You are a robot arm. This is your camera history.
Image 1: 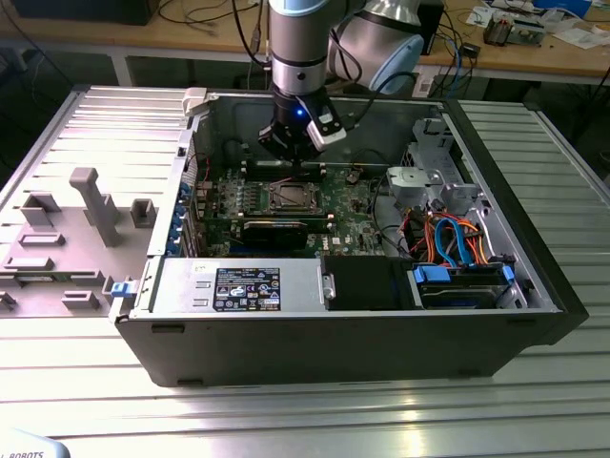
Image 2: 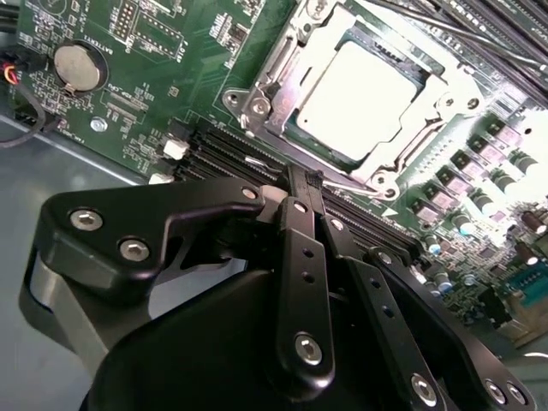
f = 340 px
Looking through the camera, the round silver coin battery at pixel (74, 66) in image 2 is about 149 mm away.
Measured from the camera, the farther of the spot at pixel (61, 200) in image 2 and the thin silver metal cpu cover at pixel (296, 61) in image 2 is the thin silver metal cpu cover at pixel (296, 61) in image 2.
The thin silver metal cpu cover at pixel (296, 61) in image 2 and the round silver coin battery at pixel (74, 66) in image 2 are 98 mm apart.
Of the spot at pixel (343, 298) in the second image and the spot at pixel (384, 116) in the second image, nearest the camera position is the spot at pixel (343, 298) in the second image.
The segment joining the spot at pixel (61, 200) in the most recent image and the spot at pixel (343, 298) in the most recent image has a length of 74 mm.
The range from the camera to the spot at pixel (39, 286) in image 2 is 73 mm.
